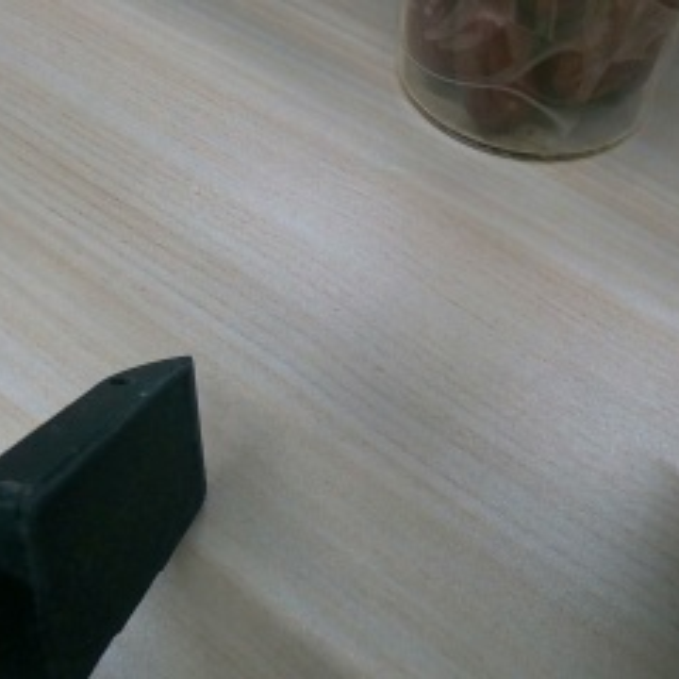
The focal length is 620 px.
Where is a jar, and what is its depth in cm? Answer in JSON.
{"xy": [527, 72], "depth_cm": 12.4}
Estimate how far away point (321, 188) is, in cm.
13.2
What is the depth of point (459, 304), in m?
0.120
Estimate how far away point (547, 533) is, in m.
0.100
